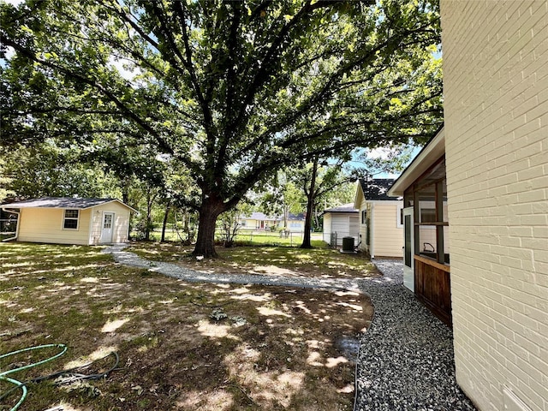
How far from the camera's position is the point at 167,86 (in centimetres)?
902

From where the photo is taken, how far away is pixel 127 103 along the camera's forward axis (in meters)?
8.03

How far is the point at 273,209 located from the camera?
20.7 m

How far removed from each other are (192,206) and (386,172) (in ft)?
44.0

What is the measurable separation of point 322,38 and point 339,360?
7744mm

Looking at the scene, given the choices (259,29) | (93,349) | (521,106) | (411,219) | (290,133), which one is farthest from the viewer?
(290,133)

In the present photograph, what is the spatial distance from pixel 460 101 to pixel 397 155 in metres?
15.1

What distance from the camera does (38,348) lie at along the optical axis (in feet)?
10.2

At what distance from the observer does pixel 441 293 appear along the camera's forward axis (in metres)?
4.55

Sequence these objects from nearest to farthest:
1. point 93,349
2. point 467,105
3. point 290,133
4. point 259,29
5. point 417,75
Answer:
point 467,105 → point 93,349 → point 259,29 → point 417,75 → point 290,133

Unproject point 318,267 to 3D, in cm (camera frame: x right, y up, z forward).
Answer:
(178, -246, 980)

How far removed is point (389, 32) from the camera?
5633 mm

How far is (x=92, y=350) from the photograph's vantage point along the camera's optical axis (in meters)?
3.11

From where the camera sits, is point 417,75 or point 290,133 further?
point 290,133

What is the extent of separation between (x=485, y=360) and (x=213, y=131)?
27.7 feet

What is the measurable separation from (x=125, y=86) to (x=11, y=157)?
61.9 ft

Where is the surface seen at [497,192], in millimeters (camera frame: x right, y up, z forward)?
(1892, 112, 2092)

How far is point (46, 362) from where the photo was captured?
9.21ft

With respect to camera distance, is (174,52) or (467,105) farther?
(174,52)

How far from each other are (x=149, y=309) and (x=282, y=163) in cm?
716

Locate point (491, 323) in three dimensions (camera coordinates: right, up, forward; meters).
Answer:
(1.89, -1.02, 2.15)

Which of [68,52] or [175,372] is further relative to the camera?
[68,52]

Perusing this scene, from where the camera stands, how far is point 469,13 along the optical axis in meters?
2.56
